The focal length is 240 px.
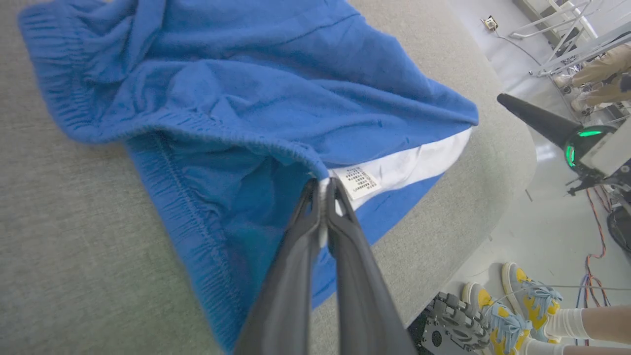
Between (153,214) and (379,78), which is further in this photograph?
(379,78)

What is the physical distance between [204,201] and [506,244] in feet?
4.205

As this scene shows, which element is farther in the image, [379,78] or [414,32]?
[414,32]

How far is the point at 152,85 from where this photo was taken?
12.8 centimetres

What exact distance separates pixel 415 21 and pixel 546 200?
1.425 m

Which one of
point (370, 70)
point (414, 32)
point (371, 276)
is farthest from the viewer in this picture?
point (414, 32)

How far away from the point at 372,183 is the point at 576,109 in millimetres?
2734

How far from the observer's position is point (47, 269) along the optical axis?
9.5 centimetres

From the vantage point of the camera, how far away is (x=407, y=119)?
22.2 cm

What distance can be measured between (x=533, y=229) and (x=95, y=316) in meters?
1.576

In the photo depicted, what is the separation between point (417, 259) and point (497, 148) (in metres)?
0.244

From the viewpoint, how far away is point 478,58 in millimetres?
416

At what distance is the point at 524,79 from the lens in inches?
66.78

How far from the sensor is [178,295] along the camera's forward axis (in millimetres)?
116

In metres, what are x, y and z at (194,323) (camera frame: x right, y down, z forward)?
(-0.059, 0.078, 0.116)

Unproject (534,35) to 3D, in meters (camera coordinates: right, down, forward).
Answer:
(2.102, -1.262, 2.171)

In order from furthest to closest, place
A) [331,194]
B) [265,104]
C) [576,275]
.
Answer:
[576,275] > [265,104] > [331,194]

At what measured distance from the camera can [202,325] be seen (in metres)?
0.118

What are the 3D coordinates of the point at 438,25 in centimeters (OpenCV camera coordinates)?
(19.9, -22.6, 37.3)

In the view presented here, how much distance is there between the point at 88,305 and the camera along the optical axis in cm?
9.9

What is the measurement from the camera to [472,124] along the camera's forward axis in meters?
0.269

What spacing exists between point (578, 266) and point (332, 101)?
6.209 ft
